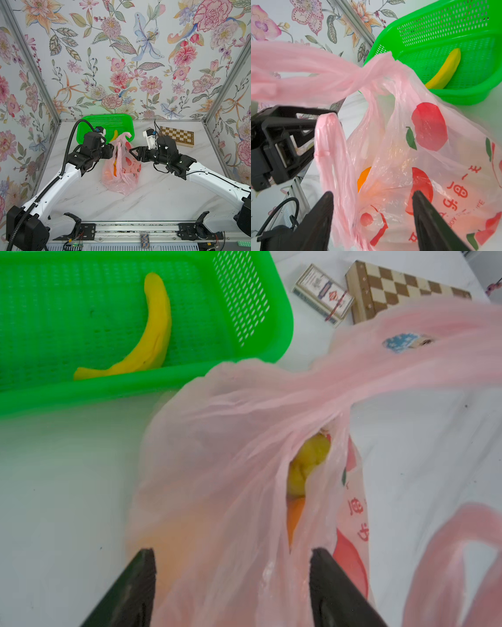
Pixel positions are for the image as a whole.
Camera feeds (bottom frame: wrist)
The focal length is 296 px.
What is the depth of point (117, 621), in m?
0.066
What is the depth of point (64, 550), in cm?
26.3
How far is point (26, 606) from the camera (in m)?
0.243
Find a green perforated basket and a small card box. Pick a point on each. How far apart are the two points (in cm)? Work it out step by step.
Green perforated basket: at (41, 396), depth ≈ 21.3 cm
Small card box: at (322, 291), depth ≈ 45.2 cm
Difference across the image ≈ 31.4 cm
Depth difference = 45.2 - 21.3 = 23.9 cm
Distance = √(difference across the image² + depth difference²) = √(31.4² + 23.9²) = 39.5 cm
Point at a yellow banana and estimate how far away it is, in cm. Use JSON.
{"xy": [155, 325], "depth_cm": 32.7}
